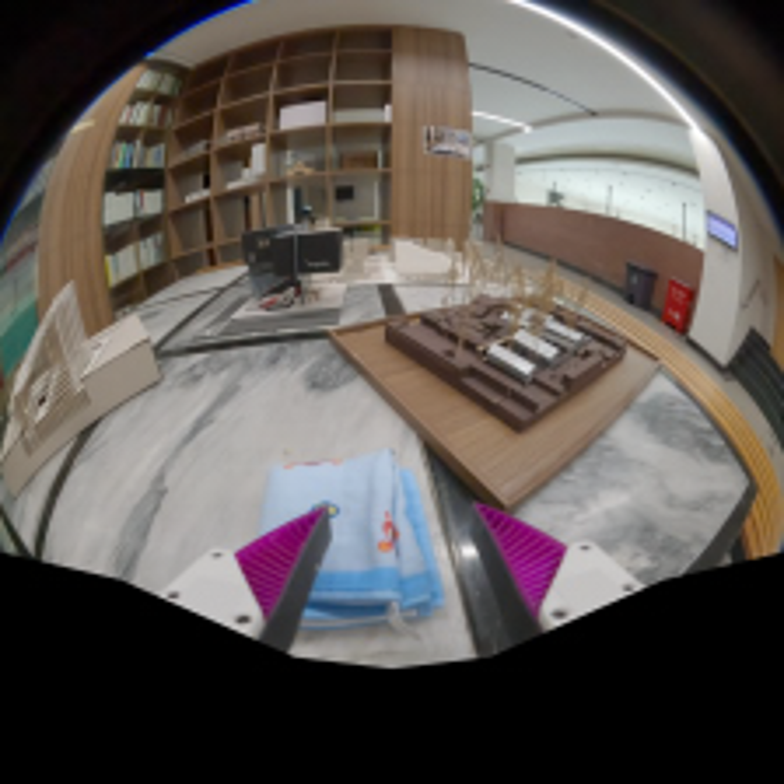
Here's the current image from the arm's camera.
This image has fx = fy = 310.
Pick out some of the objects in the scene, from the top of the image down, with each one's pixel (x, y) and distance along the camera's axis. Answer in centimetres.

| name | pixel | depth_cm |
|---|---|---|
| wall-mounted screen | [344, 194] | 549.5 |
| brown architectural model | [516, 362] | 39.5 |
| wooden board | [502, 467] | 29.1 |
| blue folded towel | [379, 565] | 17.3 |

